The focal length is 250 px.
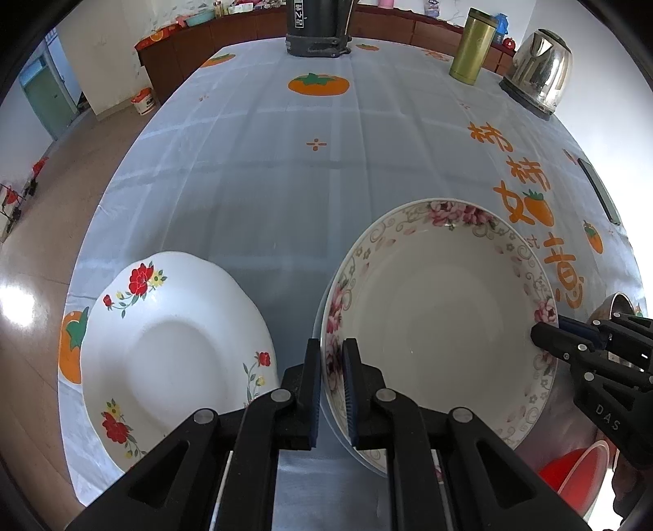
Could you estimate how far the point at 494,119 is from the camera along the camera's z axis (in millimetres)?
284

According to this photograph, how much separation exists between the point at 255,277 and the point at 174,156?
7.99 inches

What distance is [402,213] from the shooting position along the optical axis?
0.141 meters

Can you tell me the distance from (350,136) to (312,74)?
0.196 metres

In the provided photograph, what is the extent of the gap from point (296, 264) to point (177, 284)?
0.090 m

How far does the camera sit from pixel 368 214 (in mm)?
201

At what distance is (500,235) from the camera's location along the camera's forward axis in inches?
5.77

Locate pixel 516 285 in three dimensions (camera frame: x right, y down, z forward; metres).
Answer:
(0.140, 0.003, 0.149)

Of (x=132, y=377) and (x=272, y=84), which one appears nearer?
(x=132, y=377)

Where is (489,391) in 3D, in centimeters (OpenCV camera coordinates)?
(11.0, 7.6, 13.4)

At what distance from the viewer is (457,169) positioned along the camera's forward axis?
0.227 metres

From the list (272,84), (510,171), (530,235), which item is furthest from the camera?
(272,84)

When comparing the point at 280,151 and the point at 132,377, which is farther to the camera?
the point at 280,151

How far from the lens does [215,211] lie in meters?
0.200

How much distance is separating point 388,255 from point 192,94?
43.2cm

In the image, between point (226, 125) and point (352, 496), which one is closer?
point (352, 496)

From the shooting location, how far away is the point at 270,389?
0.127 m

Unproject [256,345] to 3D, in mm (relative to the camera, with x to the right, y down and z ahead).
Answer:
(-42, 37, 137)

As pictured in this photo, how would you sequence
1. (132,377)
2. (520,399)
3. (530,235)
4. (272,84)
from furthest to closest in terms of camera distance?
1. (272,84)
2. (530,235)
3. (132,377)
4. (520,399)

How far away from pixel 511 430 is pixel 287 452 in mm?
151

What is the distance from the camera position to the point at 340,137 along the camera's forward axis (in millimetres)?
237

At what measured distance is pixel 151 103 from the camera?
1.691 metres

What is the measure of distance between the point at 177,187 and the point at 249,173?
81 mm
